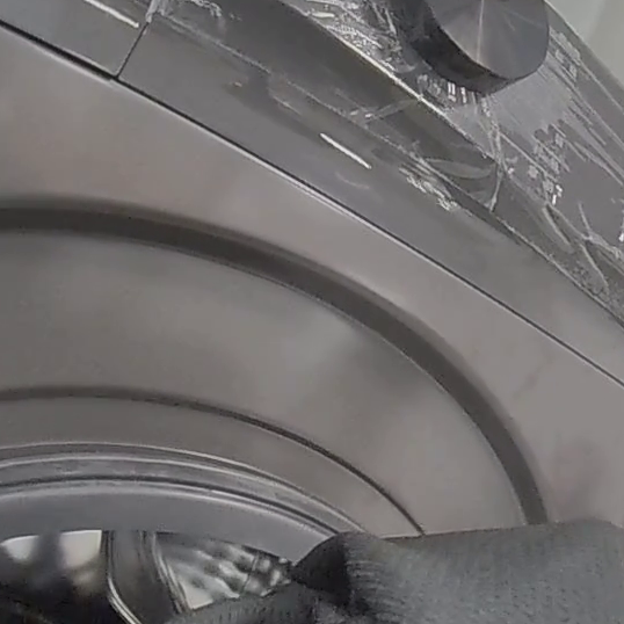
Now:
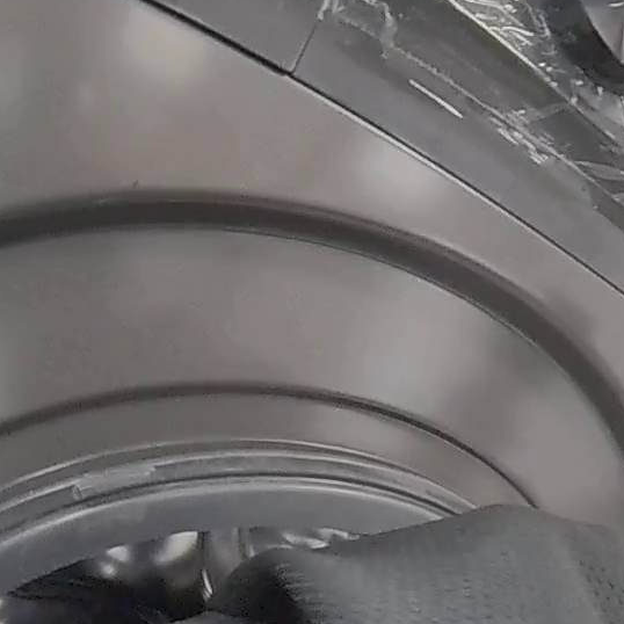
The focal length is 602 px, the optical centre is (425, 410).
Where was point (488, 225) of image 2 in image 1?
[334, 226]
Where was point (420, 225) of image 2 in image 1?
[265, 230]
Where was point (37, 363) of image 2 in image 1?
out of view
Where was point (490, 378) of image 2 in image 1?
[351, 384]
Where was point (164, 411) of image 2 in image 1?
[7, 414]
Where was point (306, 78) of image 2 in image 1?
[139, 84]
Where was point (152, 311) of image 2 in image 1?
out of view
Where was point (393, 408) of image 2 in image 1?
[249, 414]
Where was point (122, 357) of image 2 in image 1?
out of view
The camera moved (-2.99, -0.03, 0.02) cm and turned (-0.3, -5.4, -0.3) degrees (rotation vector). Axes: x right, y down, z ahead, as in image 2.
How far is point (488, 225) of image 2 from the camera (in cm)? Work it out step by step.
Match in image 1: (334, 226)
Lens distortion: small
Without the rotation = (334, 226) rotated by (0.3, 5.4, 0.3) degrees = (392, 224)
Disparity in x = 392 - 488 = -96 px
Pixels from centre = 392 - 425 = -33 px
Depth = (focal length × move right - pixels from centre × move ahead) / disparity = (602 × (-2.99) - (-33) × 0.02) / (-96) = (-1799.98 - (-0.66)) / (-96) = -1799.32 / (-96) = 18.7 cm
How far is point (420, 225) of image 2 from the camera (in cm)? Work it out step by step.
Match in image 1: (265, 230)
Lens distortion: too large to triangulate
Estimated depth ≈ 17.0 cm
